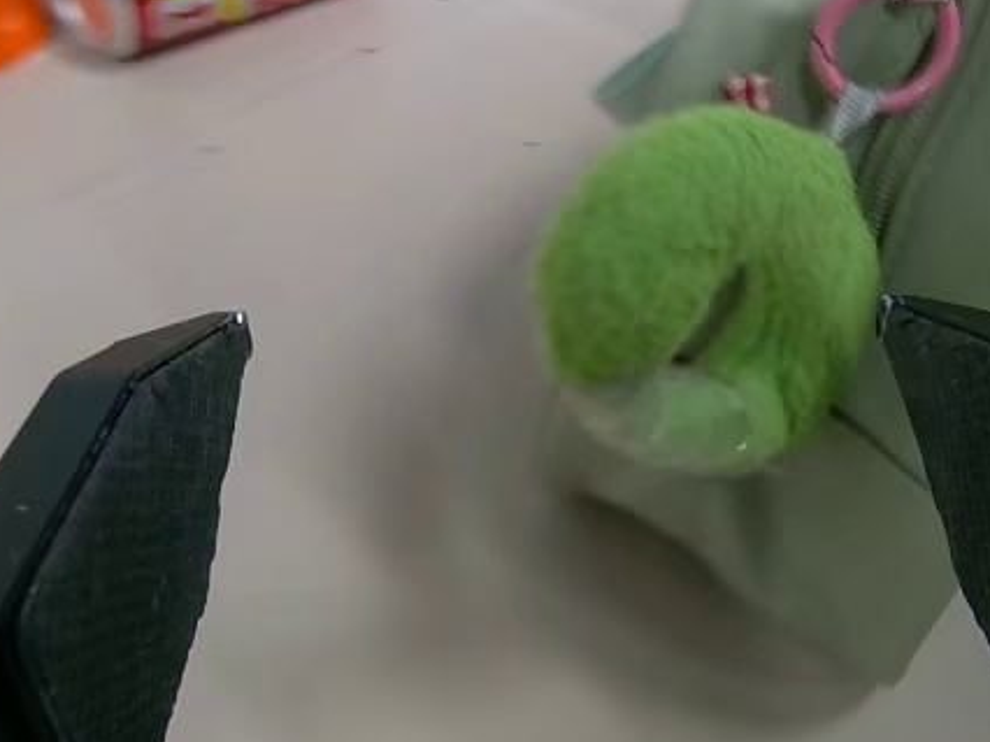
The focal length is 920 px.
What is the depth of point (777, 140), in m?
0.13
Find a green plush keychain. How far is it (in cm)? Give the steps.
Position in the image: (709, 261)
Opposite edges: (707, 105), (707, 471)
Apparent size = 471 - 105 = 366 px
Actual size ≈ 5.5 cm
Depth = focal length · actual size / apparent size = 920 · 5.5 / 366 = 13.8 cm
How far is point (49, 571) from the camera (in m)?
0.06
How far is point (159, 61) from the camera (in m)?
0.38
